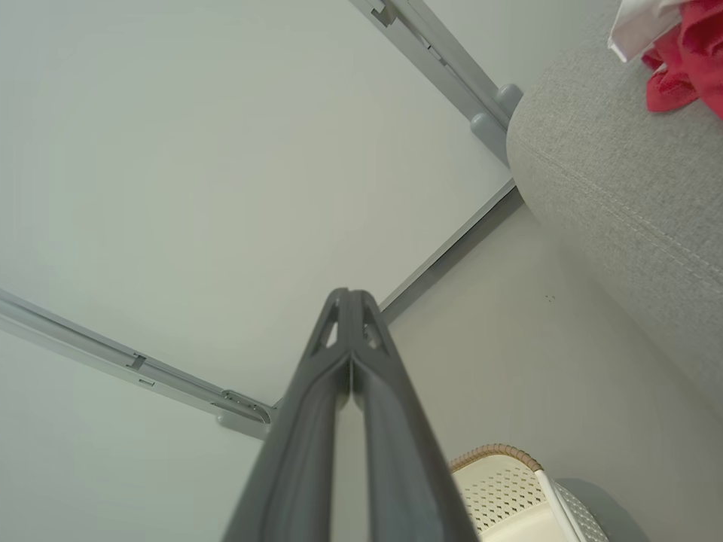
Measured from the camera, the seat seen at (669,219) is 22 cm away.
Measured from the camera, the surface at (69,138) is 66 cm away.
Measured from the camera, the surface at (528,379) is 62 cm away.
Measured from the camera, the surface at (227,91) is 65 cm away.
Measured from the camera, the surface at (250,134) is 69 cm away.
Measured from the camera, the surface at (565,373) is 58 cm away.
